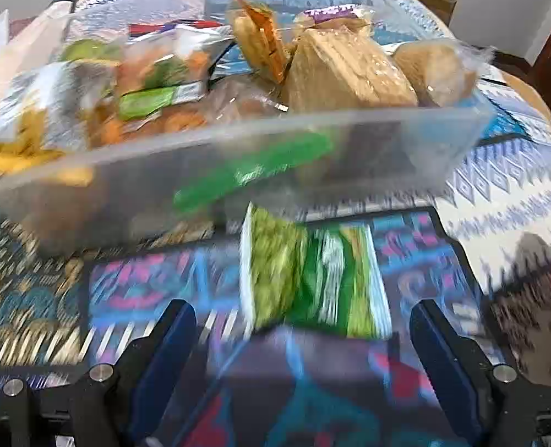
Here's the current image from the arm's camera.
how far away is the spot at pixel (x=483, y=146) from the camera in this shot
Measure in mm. 221 mm.
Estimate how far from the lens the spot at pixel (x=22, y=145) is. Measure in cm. 11.1 cm.
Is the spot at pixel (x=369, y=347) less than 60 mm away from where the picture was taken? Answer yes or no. No.
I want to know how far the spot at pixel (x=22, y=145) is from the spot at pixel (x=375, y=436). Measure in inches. 7.5 in.
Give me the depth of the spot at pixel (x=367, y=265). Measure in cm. 15.3 cm.
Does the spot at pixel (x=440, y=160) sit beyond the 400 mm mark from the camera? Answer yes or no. No.
